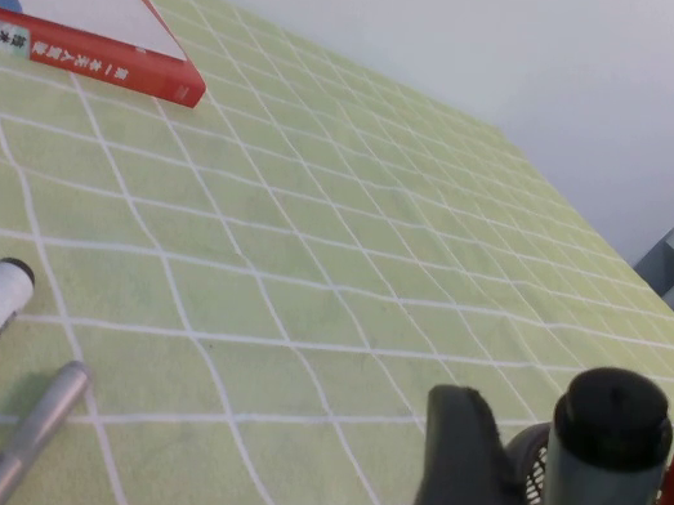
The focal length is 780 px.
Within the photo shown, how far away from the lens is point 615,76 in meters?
0.935

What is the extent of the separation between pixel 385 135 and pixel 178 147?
261mm

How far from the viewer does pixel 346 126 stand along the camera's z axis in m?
0.576

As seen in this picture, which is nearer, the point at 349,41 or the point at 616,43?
the point at 349,41

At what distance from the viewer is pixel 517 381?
40.7 centimetres

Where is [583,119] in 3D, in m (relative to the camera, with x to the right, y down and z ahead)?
(0.297, -0.161, 0.959)

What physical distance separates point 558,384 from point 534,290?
4.46 inches

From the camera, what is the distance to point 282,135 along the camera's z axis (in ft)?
1.598

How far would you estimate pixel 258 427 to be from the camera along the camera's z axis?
0.260 metres

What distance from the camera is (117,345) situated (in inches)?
9.88

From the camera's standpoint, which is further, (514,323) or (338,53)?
(338,53)

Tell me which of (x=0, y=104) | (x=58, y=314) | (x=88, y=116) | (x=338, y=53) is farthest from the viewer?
(x=338, y=53)

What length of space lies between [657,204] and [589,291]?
24.85 inches

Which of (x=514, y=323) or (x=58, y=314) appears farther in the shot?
(x=514, y=323)

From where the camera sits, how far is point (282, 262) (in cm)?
36.0

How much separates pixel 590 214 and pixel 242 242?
85.3 cm

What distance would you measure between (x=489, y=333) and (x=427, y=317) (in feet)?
0.167

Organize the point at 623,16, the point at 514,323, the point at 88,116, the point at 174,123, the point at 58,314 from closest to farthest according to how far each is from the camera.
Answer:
the point at 58,314 < the point at 88,116 < the point at 174,123 < the point at 514,323 < the point at 623,16

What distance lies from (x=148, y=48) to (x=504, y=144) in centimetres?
52.0

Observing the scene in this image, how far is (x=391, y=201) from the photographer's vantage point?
509 mm

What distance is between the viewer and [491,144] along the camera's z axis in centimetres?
81.7

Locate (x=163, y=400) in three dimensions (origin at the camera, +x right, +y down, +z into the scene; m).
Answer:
(-0.055, 0.047, 0.244)

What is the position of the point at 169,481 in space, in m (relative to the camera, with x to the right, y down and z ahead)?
(-0.048, 0.065, 0.220)
